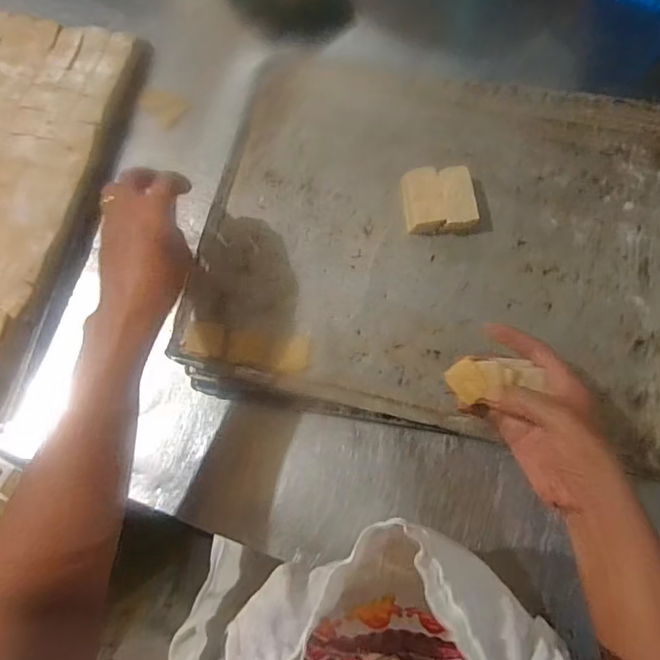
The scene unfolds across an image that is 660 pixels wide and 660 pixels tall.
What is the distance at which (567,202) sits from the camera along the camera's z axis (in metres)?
0.48

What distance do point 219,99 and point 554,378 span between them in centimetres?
45.8

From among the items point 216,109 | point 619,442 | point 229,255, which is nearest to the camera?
point 619,442

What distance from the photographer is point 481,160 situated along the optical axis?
49.4cm

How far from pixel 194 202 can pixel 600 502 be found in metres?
0.46

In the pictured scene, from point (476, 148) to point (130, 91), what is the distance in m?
0.38

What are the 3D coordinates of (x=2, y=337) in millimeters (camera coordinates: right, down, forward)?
(-309, 7, 495)

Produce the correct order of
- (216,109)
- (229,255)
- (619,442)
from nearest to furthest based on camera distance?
(619,442)
(229,255)
(216,109)

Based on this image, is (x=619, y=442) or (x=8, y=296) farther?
(x=8, y=296)

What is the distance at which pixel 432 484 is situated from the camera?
46.9cm

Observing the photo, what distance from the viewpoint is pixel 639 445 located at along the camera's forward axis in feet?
1.41

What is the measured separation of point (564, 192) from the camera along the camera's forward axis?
0.48 meters

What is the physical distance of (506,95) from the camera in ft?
1.65

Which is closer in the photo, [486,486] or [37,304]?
[486,486]

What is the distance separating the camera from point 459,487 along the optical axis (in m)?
0.47

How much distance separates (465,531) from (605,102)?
17.04 inches

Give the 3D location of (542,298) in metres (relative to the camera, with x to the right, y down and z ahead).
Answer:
(0.196, -0.029, 0.468)

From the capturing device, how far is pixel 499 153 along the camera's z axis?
494mm

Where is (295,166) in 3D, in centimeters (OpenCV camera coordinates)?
(-3.4, -16.4, 51.1)

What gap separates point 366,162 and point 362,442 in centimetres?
27.1

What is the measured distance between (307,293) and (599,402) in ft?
0.90

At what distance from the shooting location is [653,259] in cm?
46.3
